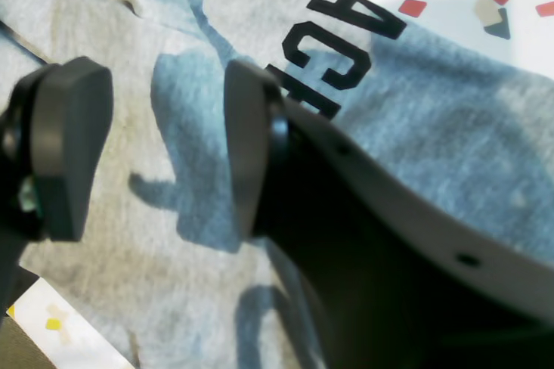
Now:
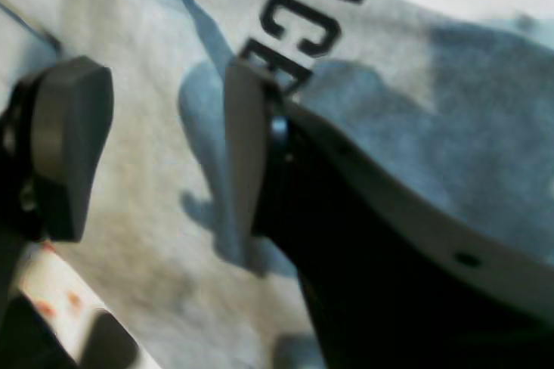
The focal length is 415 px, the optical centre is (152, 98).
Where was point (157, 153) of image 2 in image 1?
hidden
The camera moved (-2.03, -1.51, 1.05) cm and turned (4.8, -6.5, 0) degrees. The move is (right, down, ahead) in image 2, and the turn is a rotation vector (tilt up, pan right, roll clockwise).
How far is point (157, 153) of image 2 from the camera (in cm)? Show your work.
In image 1: hidden, so can't triangulate
Estimated depth ≈ 21.6 cm
